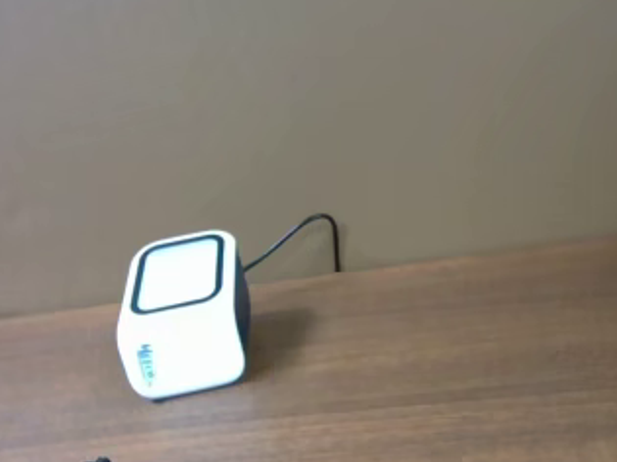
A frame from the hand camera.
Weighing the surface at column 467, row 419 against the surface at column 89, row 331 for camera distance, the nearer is the surface at column 467, row 419.
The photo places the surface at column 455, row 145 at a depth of 58.6 cm.
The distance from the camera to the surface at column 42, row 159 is 67.9 cm.
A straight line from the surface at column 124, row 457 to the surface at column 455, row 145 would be 37.5 cm long.
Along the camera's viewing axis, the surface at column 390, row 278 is 61.2 cm out.
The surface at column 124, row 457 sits 45.2 cm from the camera.
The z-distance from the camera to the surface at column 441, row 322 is 51.2 cm.
